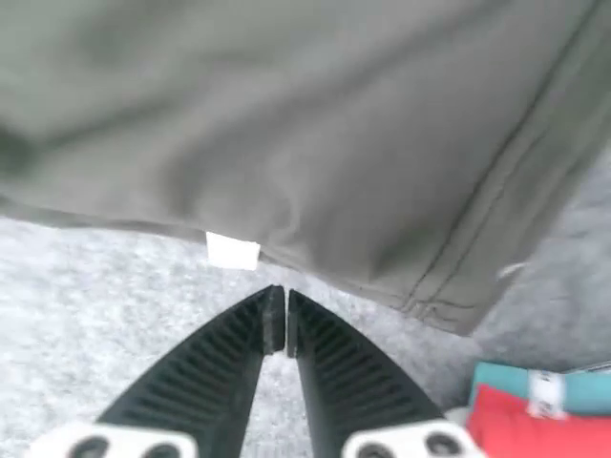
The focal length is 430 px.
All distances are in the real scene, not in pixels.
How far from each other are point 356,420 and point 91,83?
0.107 metres

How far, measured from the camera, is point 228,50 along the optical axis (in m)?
0.113

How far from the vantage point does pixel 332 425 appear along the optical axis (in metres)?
0.082

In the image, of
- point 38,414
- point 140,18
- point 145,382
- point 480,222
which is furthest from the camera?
point 38,414

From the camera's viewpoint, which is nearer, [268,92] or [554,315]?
[268,92]

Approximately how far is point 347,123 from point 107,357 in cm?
14.1

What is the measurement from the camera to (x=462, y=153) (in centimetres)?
12.8

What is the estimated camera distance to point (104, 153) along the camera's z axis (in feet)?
0.399

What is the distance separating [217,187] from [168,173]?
1.4 cm

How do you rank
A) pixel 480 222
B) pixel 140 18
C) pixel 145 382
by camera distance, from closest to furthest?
pixel 145 382
pixel 140 18
pixel 480 222

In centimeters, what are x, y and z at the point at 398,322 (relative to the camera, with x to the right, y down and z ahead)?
(3.2, 3.5, 16.3)

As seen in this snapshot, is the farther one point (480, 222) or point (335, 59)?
point (480, 222)

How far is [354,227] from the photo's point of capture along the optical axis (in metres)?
0.132

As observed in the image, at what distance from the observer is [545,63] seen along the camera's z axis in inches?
4.49

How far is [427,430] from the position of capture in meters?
0.076

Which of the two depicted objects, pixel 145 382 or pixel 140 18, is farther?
pixel 140 18

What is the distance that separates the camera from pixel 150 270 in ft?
0.516

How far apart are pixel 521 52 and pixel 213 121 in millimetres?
84

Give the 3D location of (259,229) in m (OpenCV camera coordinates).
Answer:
(-0.017, 0.000, 0.131)

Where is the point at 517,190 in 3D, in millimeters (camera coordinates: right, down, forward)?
(62, -12, 131)

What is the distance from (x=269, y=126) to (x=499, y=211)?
0.075 meters

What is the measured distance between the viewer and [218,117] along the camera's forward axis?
11.9 centimetres

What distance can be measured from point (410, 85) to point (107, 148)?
8.7cm
